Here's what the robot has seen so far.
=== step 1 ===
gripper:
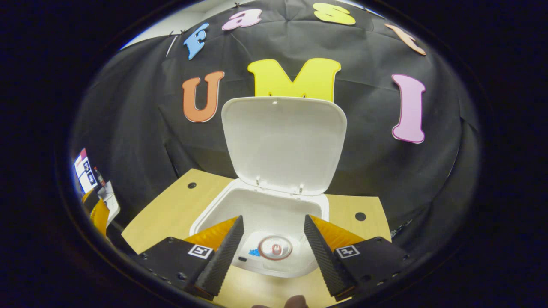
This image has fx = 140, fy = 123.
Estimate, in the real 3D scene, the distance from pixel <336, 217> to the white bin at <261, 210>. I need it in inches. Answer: about 14.5 in
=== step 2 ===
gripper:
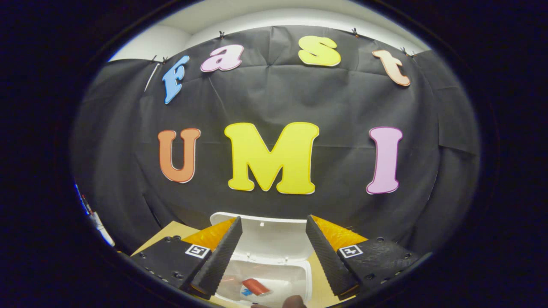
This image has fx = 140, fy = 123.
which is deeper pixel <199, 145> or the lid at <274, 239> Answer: pixel <199, 145>
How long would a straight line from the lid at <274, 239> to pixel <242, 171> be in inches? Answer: about 14.1 in
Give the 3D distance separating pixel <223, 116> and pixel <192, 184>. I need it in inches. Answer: about 15.0 in
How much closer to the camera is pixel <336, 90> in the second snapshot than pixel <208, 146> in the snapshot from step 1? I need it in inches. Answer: 8.6 in
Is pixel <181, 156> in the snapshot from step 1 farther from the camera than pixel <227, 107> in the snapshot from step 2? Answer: yes
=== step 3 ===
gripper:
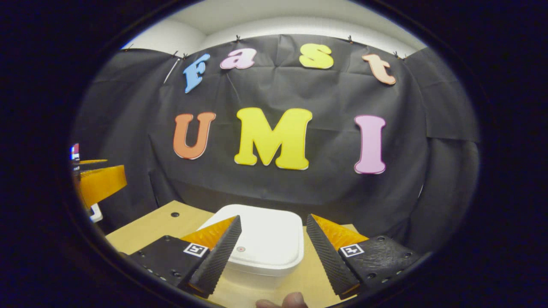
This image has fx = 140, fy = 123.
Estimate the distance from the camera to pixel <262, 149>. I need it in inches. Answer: about 24.4 in
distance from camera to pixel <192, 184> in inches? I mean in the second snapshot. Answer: about 21.5 in
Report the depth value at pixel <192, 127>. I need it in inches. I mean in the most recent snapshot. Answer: about 26.1 in
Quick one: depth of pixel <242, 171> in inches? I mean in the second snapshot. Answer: about 20.6 in
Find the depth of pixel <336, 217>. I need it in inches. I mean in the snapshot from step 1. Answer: about 19.1 in
